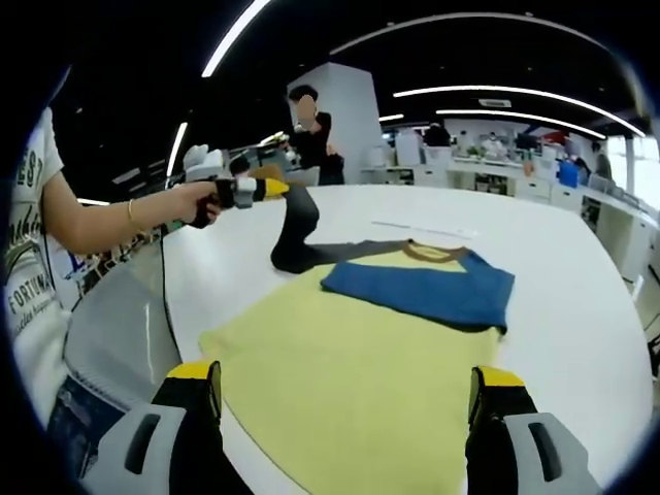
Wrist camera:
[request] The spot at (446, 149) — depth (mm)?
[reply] 2022 mm
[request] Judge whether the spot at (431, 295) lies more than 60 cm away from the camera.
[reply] no
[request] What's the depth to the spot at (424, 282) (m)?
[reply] 0.32 m
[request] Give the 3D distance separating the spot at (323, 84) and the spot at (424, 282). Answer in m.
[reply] 3.28 m
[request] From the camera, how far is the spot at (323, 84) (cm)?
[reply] 230 cm
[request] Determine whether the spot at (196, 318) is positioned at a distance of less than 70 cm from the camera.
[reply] yes
